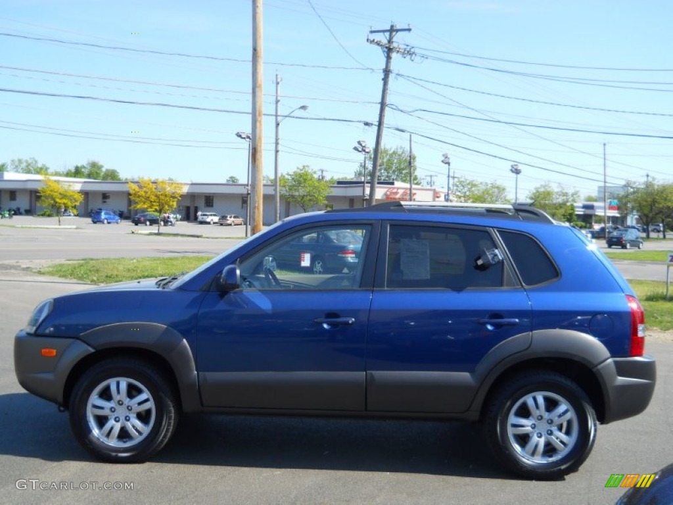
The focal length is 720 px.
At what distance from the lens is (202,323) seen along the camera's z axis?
5.13 metres

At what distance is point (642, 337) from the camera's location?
5.17m

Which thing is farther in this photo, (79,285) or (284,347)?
(79,285)

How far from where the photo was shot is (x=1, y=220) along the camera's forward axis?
7506 cm

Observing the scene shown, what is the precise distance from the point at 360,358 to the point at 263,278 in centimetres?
94

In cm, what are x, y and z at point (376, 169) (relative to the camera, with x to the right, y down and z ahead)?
(162, -336, 2936)

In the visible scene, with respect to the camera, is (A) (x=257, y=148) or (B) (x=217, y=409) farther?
(A) (x=257, y=148)

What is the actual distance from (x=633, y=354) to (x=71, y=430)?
4.33 m

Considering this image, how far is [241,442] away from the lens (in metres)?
5.86

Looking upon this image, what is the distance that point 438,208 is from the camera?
5.57m

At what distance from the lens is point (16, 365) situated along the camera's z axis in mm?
5344

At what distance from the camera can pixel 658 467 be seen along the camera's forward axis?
546cm

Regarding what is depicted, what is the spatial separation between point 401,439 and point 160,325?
2.29 metres

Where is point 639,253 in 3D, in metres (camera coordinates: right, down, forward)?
(22.48, 0.07, 53.41)

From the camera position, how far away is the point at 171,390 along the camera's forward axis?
5.26 m

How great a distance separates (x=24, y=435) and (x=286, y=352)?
2.41m

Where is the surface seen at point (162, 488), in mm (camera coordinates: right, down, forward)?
(-1161, 1571, 4793)

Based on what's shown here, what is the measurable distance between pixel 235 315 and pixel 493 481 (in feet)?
7.14

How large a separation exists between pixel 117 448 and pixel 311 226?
7.01 ft

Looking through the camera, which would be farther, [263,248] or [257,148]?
[257,148]

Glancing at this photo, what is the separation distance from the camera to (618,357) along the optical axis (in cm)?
507
